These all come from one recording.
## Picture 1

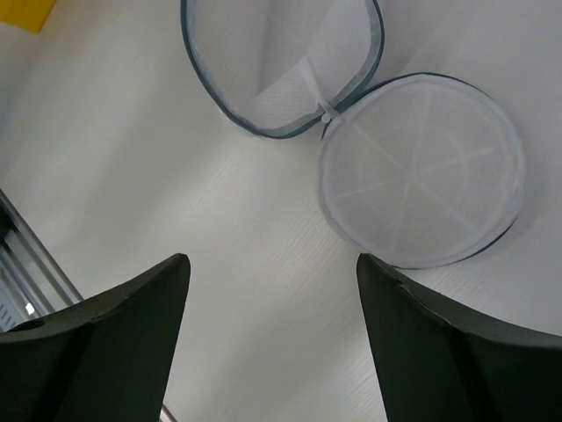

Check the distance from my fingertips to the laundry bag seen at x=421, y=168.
Distance from the fingertips to the laundry bag seen at x=421, y=168: 207 mm.

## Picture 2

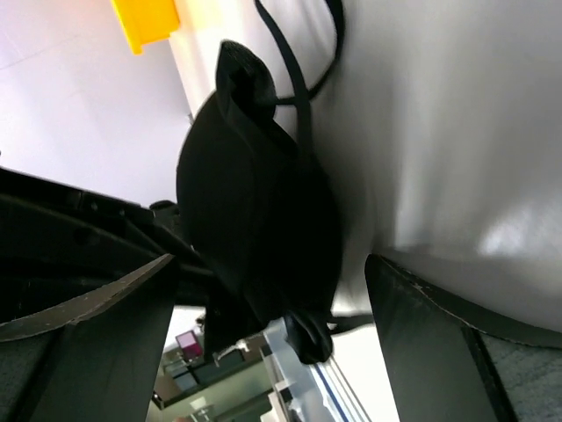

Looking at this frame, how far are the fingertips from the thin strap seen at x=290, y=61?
The thin strap seen at x=290, y=61 lies roughly 80 mm from the fingertips.

